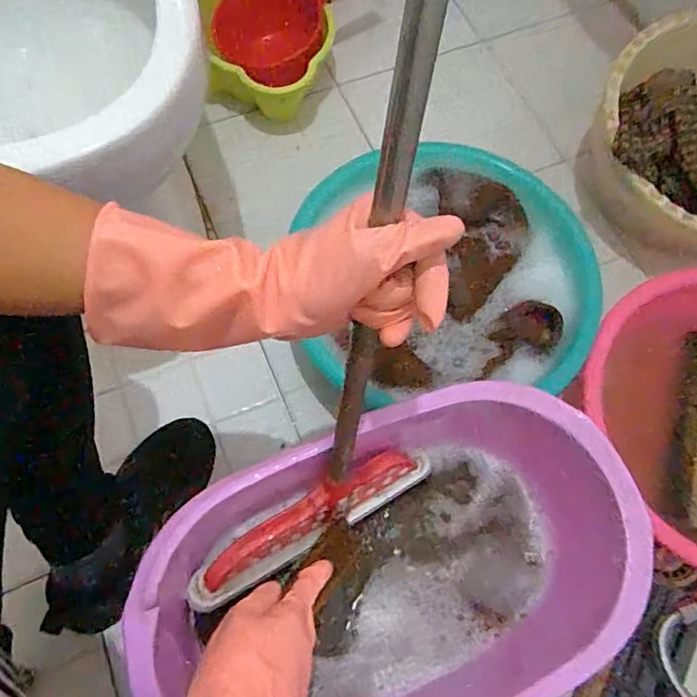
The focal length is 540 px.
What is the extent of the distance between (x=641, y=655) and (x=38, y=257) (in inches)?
28.30

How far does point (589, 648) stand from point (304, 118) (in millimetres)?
914

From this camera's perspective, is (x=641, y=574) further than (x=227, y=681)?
Yes

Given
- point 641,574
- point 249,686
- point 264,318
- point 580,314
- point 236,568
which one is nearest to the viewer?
point 264,318

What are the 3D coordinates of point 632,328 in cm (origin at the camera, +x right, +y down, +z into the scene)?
(43.8, -3.1, 83.6)

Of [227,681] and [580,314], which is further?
[580,314]

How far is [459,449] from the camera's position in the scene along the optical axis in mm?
653

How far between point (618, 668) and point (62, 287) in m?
0.700

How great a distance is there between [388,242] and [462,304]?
46.2 cm

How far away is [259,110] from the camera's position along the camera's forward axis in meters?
0.976

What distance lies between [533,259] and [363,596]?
49.8 cm

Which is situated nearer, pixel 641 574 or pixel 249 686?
pixel 249 686

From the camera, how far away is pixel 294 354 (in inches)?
31.28

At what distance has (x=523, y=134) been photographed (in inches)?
39.10

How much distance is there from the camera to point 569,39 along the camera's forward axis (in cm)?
91.4

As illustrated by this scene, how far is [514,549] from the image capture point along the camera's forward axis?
60.7cm

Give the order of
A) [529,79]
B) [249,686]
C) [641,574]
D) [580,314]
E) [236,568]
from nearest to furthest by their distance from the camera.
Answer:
1. [249,686]
2. [641,574]
3. [236,568]
4. [580,314]
5. [529,79]

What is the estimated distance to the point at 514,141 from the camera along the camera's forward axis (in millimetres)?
1000

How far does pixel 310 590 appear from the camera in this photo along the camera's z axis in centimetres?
46.3

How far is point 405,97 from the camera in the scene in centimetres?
26.7

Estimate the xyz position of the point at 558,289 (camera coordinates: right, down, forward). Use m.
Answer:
(0.285, -0.080, 0.736)

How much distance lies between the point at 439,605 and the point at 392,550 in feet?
0.244

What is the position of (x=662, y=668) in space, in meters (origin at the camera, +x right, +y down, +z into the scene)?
(0.344, 0.350, 0.593)
